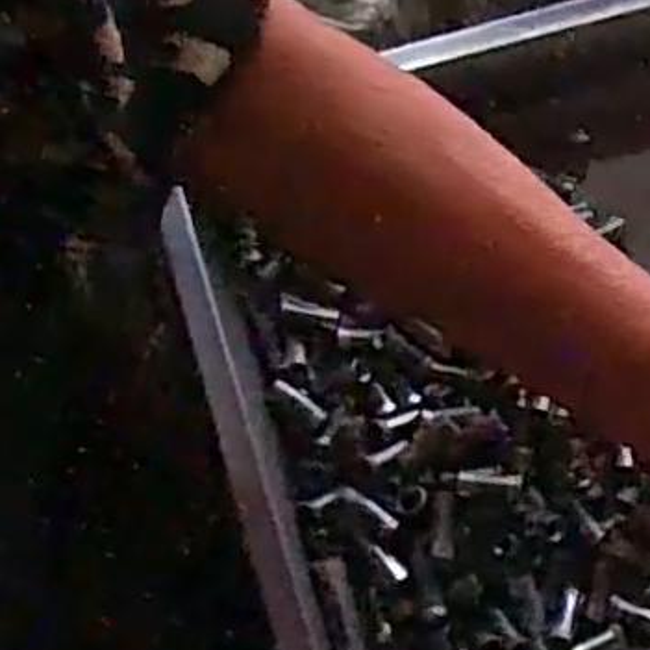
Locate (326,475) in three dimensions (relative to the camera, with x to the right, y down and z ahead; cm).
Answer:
(0.1, 5.8, 44.1)

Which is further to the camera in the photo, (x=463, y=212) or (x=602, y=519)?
(x=602, y=519)

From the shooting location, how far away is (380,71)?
0.302 meters

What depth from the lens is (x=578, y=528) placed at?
0.436 metres

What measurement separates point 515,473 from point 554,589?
0.156 ft

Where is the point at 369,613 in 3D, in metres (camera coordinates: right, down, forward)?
(0.017, 0.109, 0.428)

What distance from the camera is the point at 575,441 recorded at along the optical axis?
1.439ft

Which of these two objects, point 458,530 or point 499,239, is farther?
point 458,530

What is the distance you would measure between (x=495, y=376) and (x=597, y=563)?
8.3 centimetres

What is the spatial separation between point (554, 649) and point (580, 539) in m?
0.042

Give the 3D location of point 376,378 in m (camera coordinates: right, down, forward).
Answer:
(0.021, 0.022, 0.453)

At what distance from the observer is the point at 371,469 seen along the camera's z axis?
0.440 meters

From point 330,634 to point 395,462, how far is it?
2.69 inches

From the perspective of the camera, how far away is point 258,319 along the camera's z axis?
0.474m

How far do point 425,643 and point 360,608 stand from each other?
0.028 meters

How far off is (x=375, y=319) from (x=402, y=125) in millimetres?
171

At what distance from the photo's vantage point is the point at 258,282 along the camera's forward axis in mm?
477

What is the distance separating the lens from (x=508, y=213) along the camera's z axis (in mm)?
303

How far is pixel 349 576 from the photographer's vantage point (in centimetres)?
43.0

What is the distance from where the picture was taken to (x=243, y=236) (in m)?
0.474

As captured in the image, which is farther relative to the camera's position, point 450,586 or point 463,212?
point 450,586
